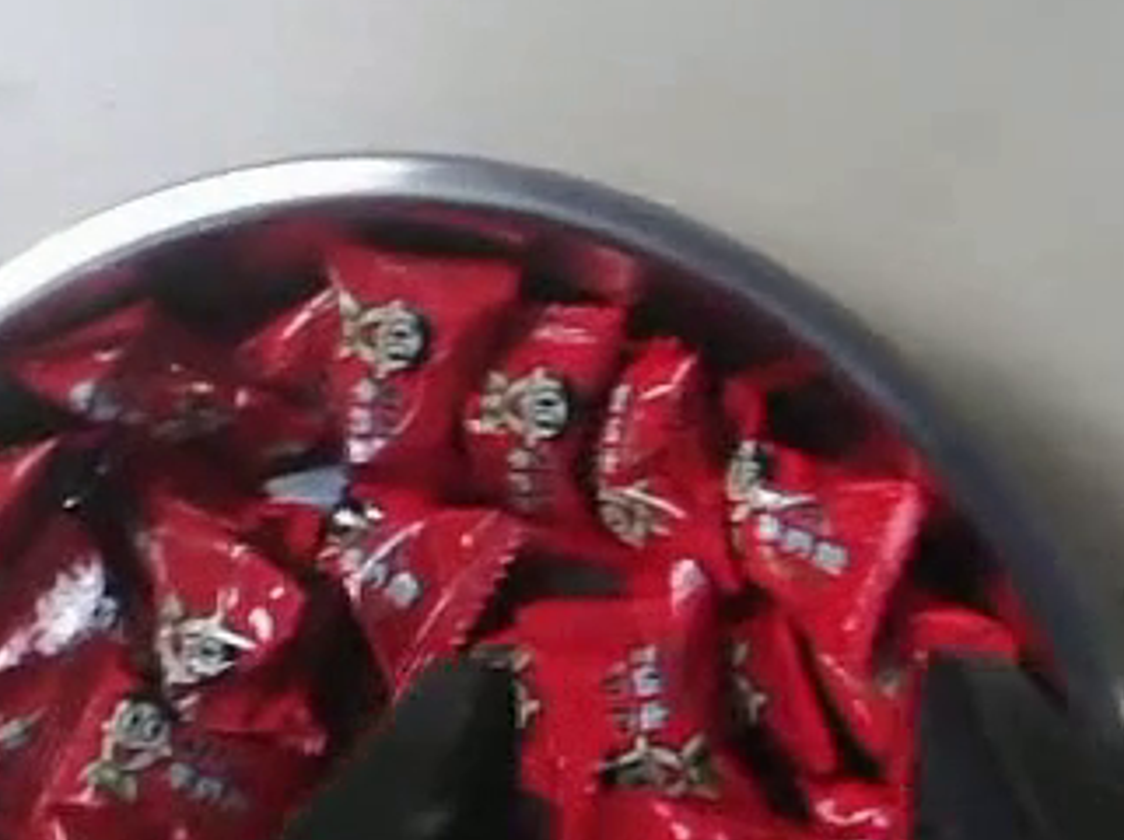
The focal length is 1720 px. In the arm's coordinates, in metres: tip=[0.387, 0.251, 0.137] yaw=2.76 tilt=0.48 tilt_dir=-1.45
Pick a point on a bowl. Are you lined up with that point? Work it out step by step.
Bowl: pixel (222, 243)
Going straight down, the gripper lands at: (929, 599)
Error right in the picture: about -0.108 m
Error up in the picture: about 0.051 m
Picture right, in the arm's axes = (cos(yaw), sin(yaw)) = (cos(2.76), sin(2.76)) = (-0.928, 0.372)
Picture up, in the arm's axes = (-sin(yaw), cos(yaw)) = (-0.372, -0.928)
Move = error right * picture right + error up * picture up = -0.108 * (-0.928, 0.372) + 0.051 * (-0.372, -0.928) = (0.081, -0.088) m
Target = tip + move = (0.387, 0.251) + (0.081, -0.088) = (0.468, 0.163) m
Length of the move = sqrt(0.081^2 + (-0.088)^2) = 0.120 m
Lined up (within 0.02 m)? 0.120 >= 0.02, so no
